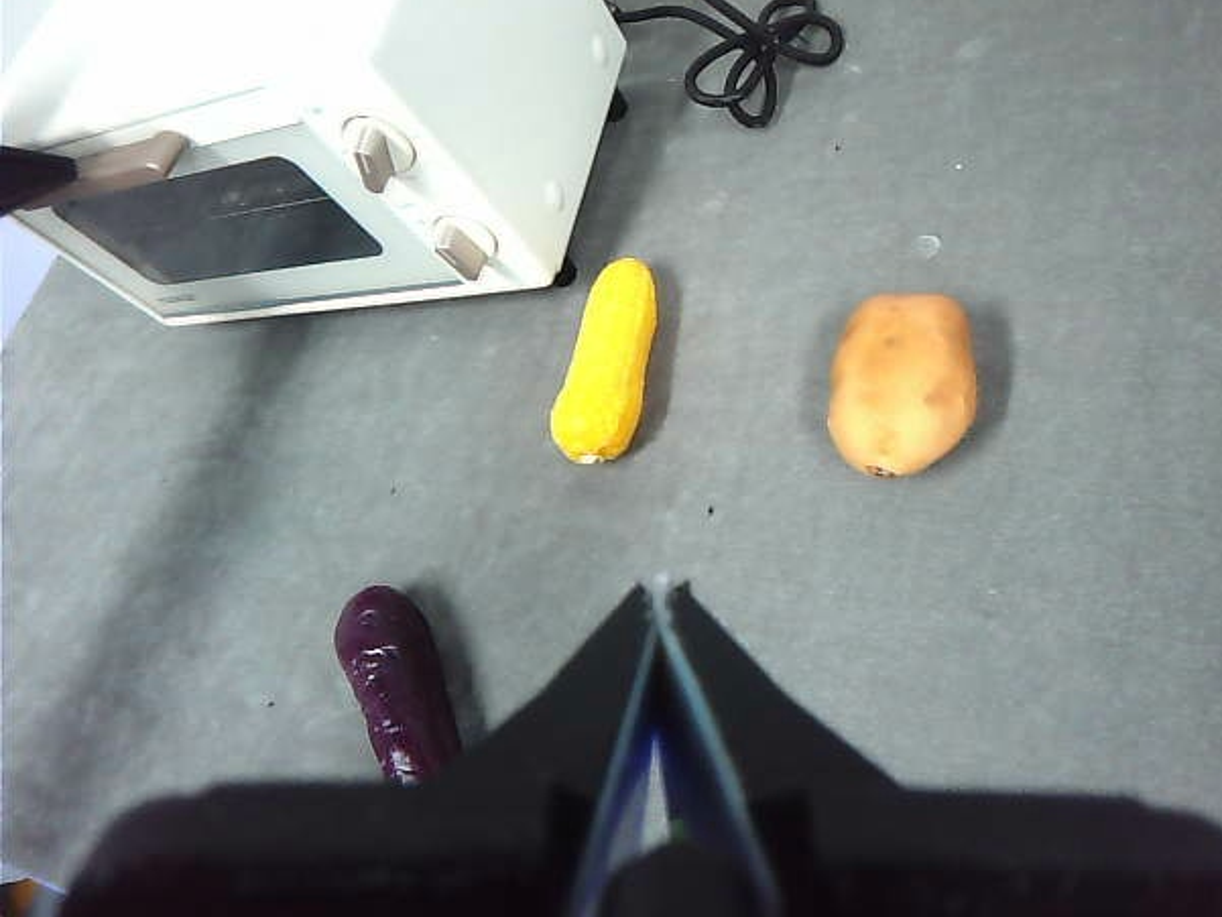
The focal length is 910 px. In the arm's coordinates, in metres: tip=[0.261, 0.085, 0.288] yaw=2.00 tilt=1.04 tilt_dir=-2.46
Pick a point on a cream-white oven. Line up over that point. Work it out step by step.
Cream-white oven: at (346, 106)
Spot straight below the gripper: (942, 898)
Error right in the image ≈ -0.201 m
Error up in the image ≈ 0.326 m
Image right, in the arm's axes = (cos(yaw), sin(yaw)) = (cos(2.00), sin(2.00)) = (-0.416, 0.909)
Image up, in the arm's axes = (-sin(yaw), cos(yaw)) = (-0.909, -0.416)
Move = error right × image right + error up × image up = -0.201 × (-0.416, 0.909) + 0.326 × (-0.909, -0.416) = (-0.213, -0.318) m
New position = tip + move = (0.261, 0.085) + (-0.213, -0.318) = (0.048, -0.233) m
Distance to move = √((-0.213)² + (-0.318)²) = 0.383 m
Lined up already (within 0.02 m)? 0.383 ≥ 0.02, so no
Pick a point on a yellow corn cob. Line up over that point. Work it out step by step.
Yellow corn cob: at (604, 360)
Spot straight below the gripper: (942, 898)
Error right in the image ≈ -0.127 m
Error up in the image ≈ 0.257 m
Image right, in the arm's axes = (cos(yaw), sin(yaw)) = (cos(2.00), sin(2.00)) = (-0.416, 0.909)
Image up, in the arm's axes = (-sin(yaw), cos(yaw)) = (-0.909, -0.416)
Move = error right × image right + error up × image up = -0.127 × (-0.416, 0.909) + 0.257 × (-0.909, -0.416) = (-0.181, -0.222) m
New position = tip + move = (0.261, 0.085) + (-0.181, -0.222) = (0.080, -0.137) m
Distance to move = √((-0.181)² + (-0.222)²) = 0.286 m
Lined up already (within 0.02 m)? 0.286 ≥ 0.02, so no
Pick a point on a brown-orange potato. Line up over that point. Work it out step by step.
Brown-orange potato: at (903, 381)
Spot straight below the gripper: (942, 898)
Error right in the image ≈ 0.024 m, ignoring height (the point only appears left of the landing spot because of the viewpoint)
Error up in the image ≈ 0.188 m
Image right, in the arm's axes = (cos(yaw), sin(yaw)) = (cos(2.00), sin(2.00)) = (-0.416, 0.909)
Image up, in the arm's axes = (-sin(yaw), cos(yaw)) = (-0.909, -0.416)
Move = error right × image right + error up × image up = 0.024 × (-0.416, 0.909) + 0.188 × (-0.909, -0.416) = (-0.181, -0.056) m
New position = tip + move = (0.261, 0.085) + (-0.181, -0.056) = (0.080, 0.029) m
Distance to move = √((-0.181)² + (-0.056)²) = 0.189 m
Lined up already (within 0.02 m)? 0.189 ≥ 0.02, so no
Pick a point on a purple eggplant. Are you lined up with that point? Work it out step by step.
Purple eggplant: at (393, 680)
Spot straight below the gripper: (942, 898)
Error right in the image ≈ -0.241 m
Error up in the image ≈ 0.103 m
Image right, in the arm's axes = (cos(yaw), sin(yaw)) = (cos(2.00), sin(2.00)) = (-0.416, 0.909)
Image up, in the arm's axes = (-sin(yaw), cos(yaw)) = (-0.909, -0.416)
Move = error right × image right + error up × image up = -0.241 × (-0.416, 0.909) + 0.103 × (-0.909, -0.416) = (0.007, -0.262) m
New position = tip + move = (0.261, 0.085) + (0.007, -0.262) = (0.268, -0.177) m
Distance to move = √(0.007² + (-0.262)²) = 0.262 m
Lined up (within 0.02 m)? 0.262 ≥ 0.02, so no
